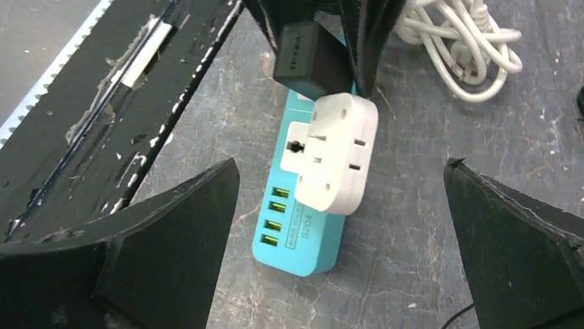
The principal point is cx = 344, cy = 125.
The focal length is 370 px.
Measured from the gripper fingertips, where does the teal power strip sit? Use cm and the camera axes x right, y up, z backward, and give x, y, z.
(-2.8, -5.3, -8.4)

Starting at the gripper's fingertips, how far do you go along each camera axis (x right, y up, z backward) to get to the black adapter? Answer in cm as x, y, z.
(-1.6, 4.7, -4.9)

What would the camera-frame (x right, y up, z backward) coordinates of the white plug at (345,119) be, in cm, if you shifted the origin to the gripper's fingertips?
(0.2, 2.0, -4.5)

